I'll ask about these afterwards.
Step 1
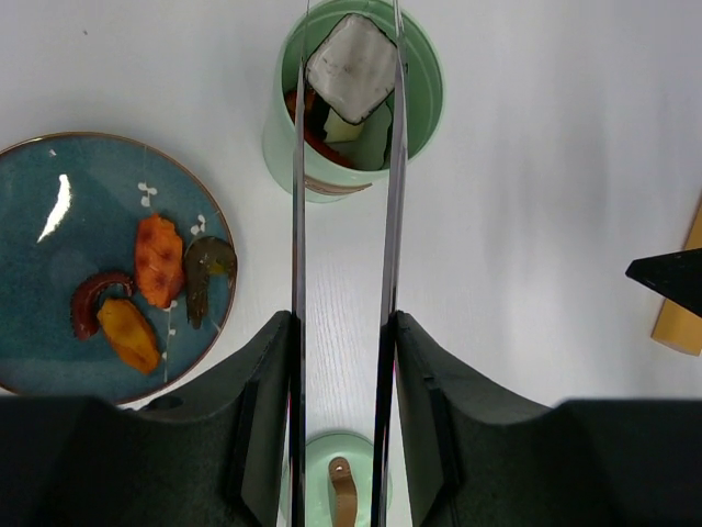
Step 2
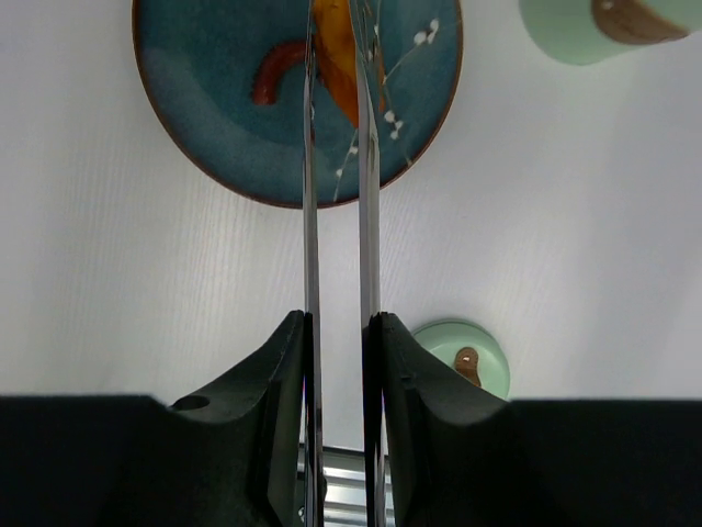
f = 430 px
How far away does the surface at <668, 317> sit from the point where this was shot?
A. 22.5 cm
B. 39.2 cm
B

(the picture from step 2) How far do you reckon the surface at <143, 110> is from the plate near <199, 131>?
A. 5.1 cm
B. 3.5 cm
A

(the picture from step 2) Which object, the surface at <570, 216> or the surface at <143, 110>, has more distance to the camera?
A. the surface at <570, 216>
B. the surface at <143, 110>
A

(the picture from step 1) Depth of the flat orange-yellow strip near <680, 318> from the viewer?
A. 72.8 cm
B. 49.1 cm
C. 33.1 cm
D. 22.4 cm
B

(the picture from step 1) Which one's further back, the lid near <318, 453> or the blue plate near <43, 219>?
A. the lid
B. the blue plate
A

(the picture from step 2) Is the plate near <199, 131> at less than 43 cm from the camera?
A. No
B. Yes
B

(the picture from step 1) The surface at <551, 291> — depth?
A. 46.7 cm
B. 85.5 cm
A

